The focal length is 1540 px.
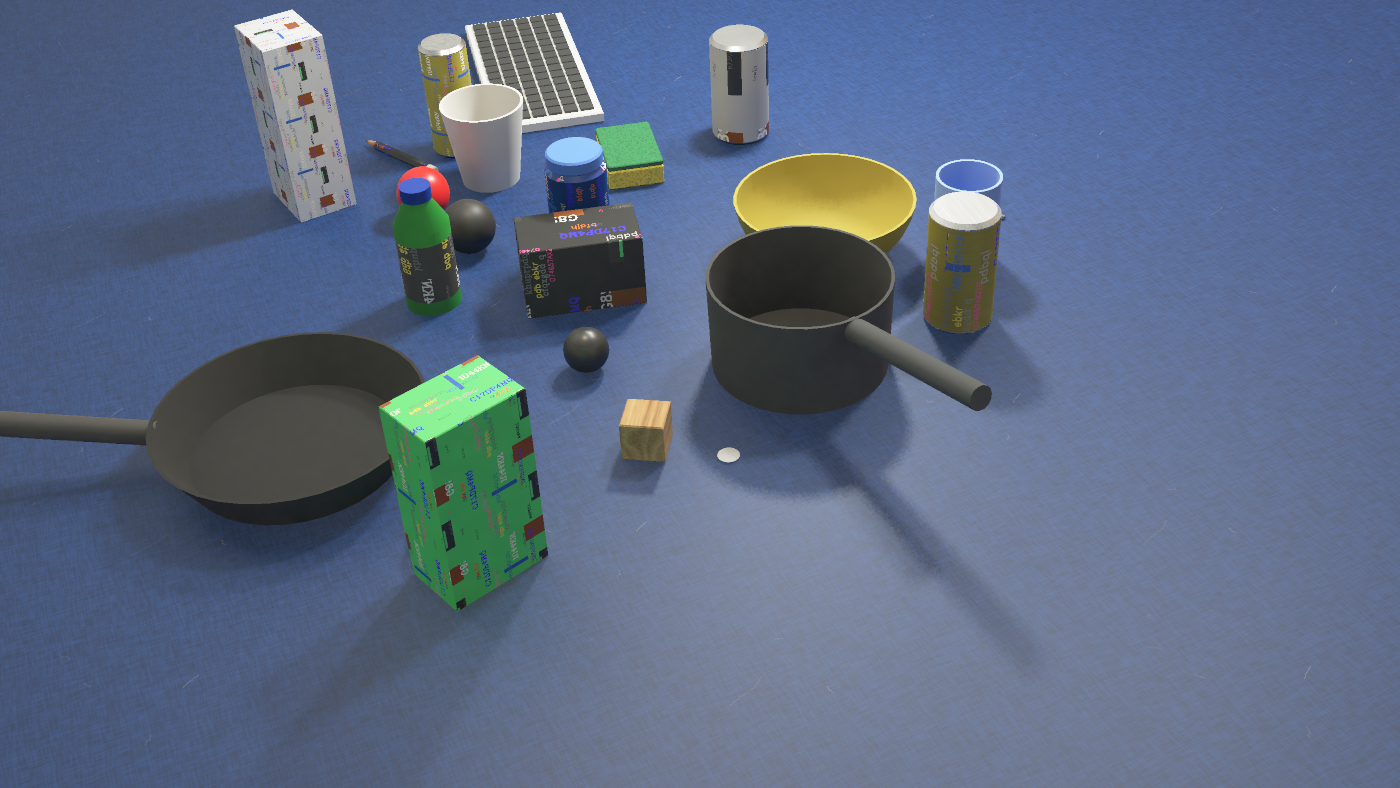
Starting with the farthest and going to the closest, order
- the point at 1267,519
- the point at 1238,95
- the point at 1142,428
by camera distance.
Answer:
the point at 1238,95 → the point at 1142,428 → the point at 1267,519

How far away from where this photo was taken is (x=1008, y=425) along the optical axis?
135.6cm

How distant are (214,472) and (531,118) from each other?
660mm

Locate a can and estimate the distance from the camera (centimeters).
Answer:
[961, 262], 141.4 centimeters

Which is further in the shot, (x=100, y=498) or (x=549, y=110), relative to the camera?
(x=549, y=110)

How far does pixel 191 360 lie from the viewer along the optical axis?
148.3 cm

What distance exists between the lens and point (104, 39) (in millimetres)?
2084

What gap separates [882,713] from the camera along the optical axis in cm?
110.4

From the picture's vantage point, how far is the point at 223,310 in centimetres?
155.0

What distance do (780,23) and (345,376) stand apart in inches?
34.78

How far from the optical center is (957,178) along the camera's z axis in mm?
1542

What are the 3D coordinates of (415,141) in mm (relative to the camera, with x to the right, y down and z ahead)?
(-335, -297, 1818)

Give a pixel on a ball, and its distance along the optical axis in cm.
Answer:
[471, 225], 157.8 cm

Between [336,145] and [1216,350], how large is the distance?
0.926m

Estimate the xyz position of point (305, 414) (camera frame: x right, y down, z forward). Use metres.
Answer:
(-0.358, 0.019, 1.402)

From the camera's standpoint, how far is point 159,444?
1326mm

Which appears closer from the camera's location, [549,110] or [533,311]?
[533,311]

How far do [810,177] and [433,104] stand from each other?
443mm

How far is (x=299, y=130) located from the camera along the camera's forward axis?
1623 mm
